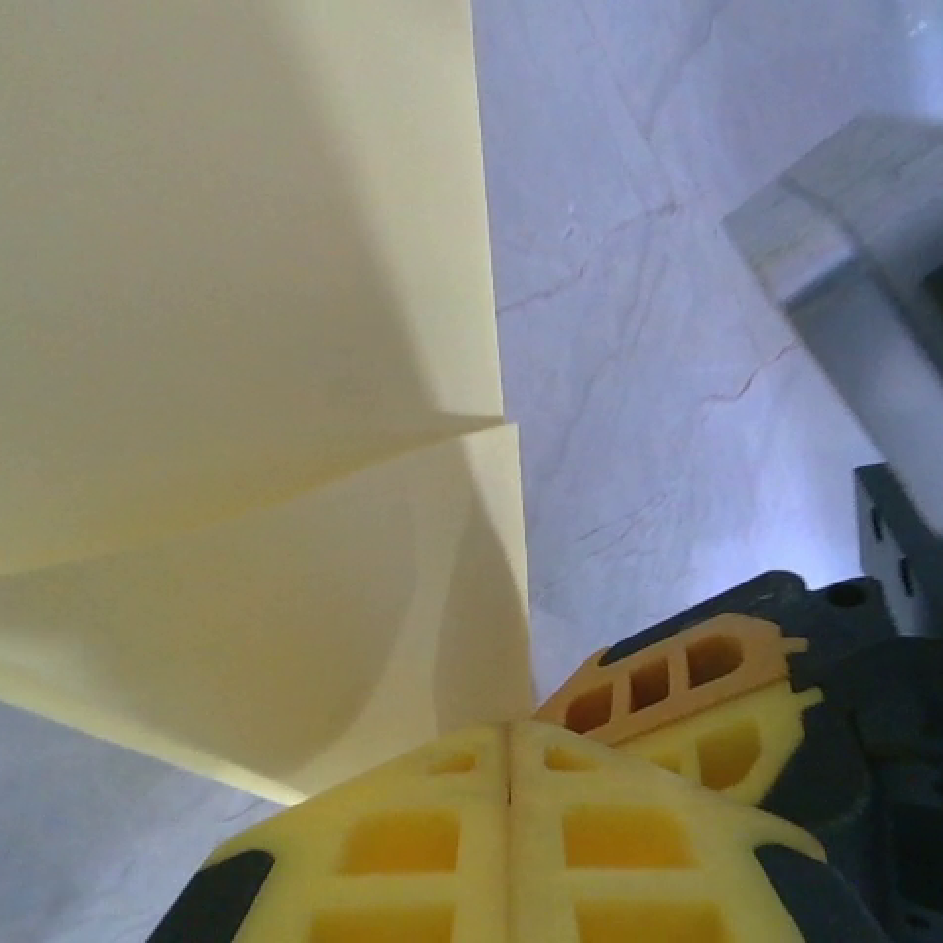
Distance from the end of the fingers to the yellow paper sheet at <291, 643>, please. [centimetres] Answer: 3.5
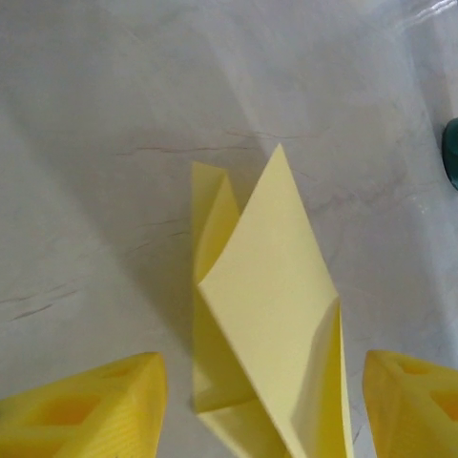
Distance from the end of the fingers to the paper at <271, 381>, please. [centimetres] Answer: 3.1
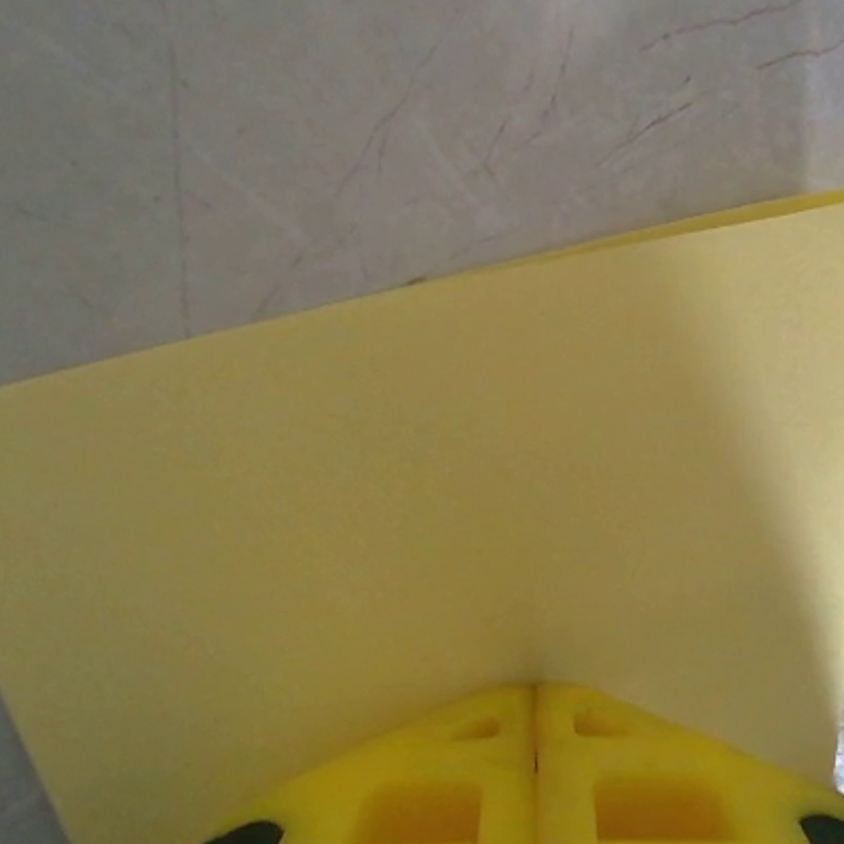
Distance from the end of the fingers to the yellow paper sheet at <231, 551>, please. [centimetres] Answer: 4.2
